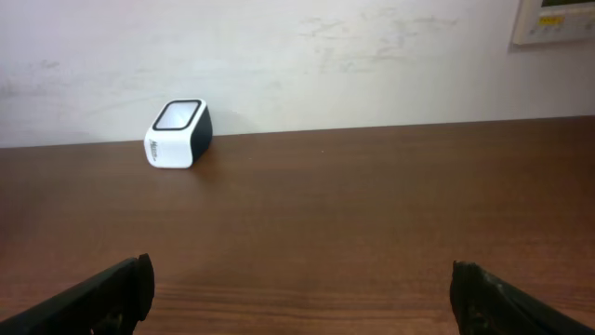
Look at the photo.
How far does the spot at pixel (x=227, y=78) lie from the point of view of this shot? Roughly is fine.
The camera is 58 cm from the spot at pixel (x=227, y=78).
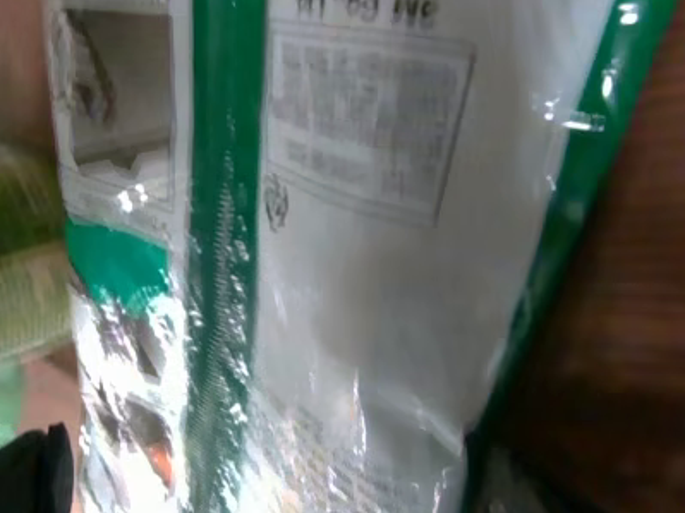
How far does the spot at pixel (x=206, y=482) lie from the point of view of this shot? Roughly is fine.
The camera is 14 cm from the spot at pixel (x=206, y=482).
